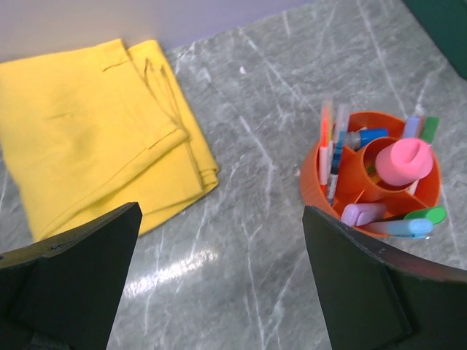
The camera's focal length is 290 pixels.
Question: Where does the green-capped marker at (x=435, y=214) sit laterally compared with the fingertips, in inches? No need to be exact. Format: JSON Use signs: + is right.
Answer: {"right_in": 8}

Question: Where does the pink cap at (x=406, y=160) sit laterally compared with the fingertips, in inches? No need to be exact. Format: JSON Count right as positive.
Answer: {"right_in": 7}

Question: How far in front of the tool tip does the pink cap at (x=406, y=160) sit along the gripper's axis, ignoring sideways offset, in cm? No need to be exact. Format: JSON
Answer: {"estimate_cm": 10}

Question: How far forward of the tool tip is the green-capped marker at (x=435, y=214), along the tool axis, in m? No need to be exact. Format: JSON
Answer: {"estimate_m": 0.07}

